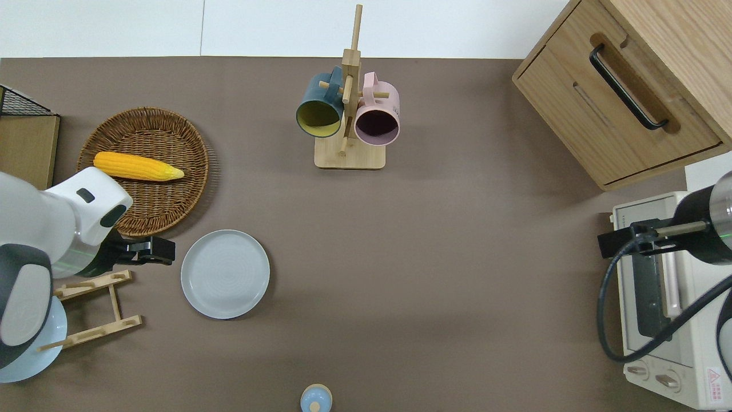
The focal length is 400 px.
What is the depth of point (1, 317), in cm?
31.5
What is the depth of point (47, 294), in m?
0.363
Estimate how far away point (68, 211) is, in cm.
41.1
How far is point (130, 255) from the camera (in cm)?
52.8
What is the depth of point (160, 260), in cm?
57.6
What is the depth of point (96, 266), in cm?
47.6
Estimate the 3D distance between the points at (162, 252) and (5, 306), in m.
0.227
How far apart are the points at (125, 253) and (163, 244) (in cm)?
4.8
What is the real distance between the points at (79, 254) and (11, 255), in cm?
9.9
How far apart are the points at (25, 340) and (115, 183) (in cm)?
18.4
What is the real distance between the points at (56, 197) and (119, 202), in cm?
5.7
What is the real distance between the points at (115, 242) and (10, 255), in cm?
16.6
